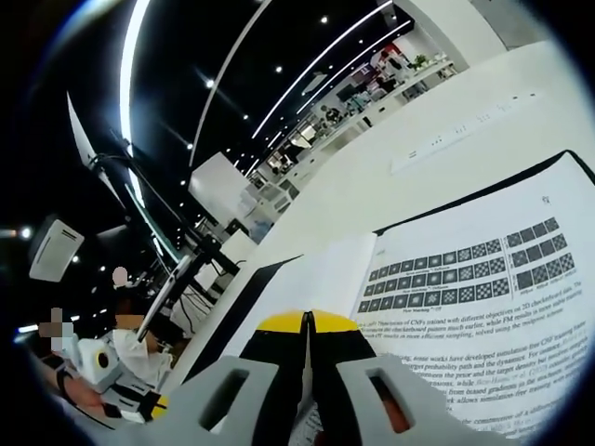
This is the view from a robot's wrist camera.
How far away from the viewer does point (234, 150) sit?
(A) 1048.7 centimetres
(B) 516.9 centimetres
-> B
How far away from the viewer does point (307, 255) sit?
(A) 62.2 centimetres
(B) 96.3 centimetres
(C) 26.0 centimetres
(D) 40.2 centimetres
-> C
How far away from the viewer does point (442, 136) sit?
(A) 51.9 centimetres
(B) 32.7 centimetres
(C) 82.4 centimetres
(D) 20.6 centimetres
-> D
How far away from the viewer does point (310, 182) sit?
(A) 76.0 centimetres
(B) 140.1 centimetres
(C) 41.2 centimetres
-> A
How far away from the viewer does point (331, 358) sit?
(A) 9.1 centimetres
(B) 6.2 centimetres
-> B
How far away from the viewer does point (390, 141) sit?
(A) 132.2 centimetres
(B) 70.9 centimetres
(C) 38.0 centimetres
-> C
